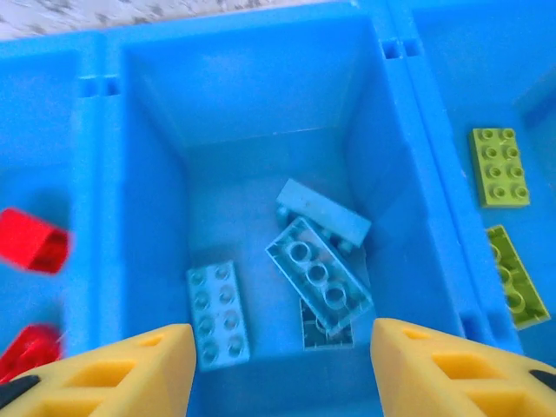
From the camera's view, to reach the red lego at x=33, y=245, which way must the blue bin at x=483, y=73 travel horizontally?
Left
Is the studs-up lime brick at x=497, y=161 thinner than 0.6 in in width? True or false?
False
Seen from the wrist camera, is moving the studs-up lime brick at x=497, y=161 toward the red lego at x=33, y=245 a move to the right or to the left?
Left
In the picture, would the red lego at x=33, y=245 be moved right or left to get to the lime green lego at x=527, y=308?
Right
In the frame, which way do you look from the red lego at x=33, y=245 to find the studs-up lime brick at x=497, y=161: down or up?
Up
